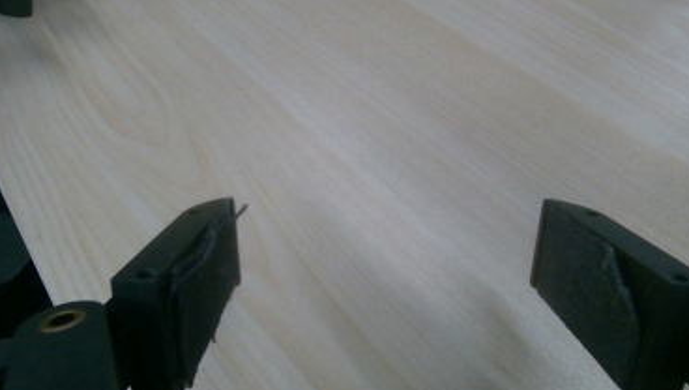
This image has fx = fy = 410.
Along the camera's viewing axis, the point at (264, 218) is 5.7 inches out.
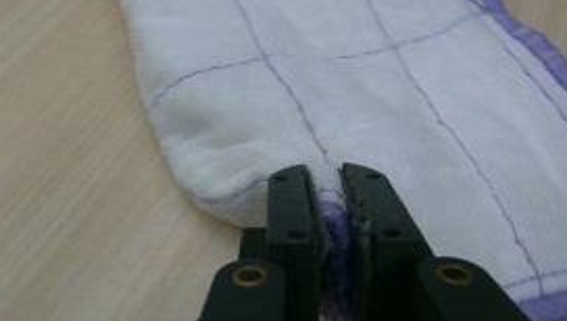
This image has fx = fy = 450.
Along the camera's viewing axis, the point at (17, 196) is 5.1 inches out.
